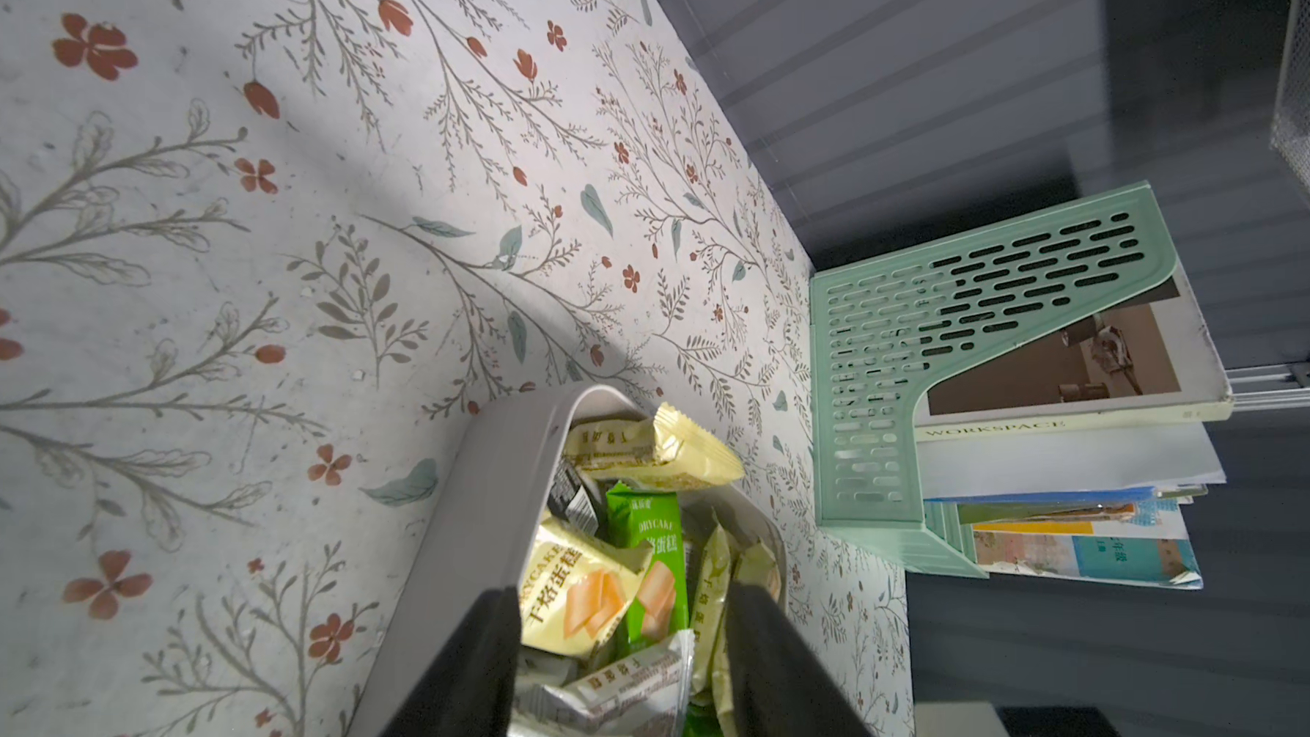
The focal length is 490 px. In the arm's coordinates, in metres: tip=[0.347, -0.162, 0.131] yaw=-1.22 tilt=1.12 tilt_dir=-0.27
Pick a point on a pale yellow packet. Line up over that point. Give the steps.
Pale yellow packet: pixel (580, 581)
Spot straight below the gripper: (353, 576)
Offset right in the picture ≈ 0.071 m
Offset up in the picture ≈ -0.005 m
Picture right, in the arm's axes = (cos(yaw), sin(yaw)) = (cos(-1.22), sin(-1.22)) = (0.344, -0.939)
Picture up, in the arm's axes = (-sin(yaw), cos(yaw)) = (0.939, 0.344)
Move = offset right · picture right + offset up · picture up = 0.071 · (0.344, -0.939) + (-0.005) · (0.939, 0.344) = (0.020, -0.068) m
Goal = tip + move = (0.347, -0.162) + (0.020, -0.068) = (0.367, -0.230) m
Distance to move = √(0.020² + (-0.068)²) = 0.071 m
Lined up before moving (within 0.02 m)? 0.071 ≥ 0.02, so no
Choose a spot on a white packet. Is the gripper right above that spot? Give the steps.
White packet: pixel (629, 700)
Spot straight below the gripper: (353, 576)
Offset right in the picture ≈ 0.095 m
Offset up in the picture ≈ -0.046 m
Picture right, in the arm's axes = (cos(yaw), sin(yaw)) = (cos(-1.22), sin(-1.22)) = (0.344, -0.939)
Picture up, in the arm's axes = (-sin(yaw), cos(yaw)) = (0.939, 0.344)
Move = offset right · picture right + offset up · picture up = 0.095 · (0.344, -0.939) + (-0.046) · (0.939, 0.344) = (-0.011, -0.105) m
Goal = tip + move = (0.347, -0.162) + (-0.011, -0.105) = (0.336, -0.267) m
Distance to move = √((-0.011)² + (-0.105)²) = 0.106 m
Lined up (within 0.02 m)? 0.106 ≥ 0.02, so no
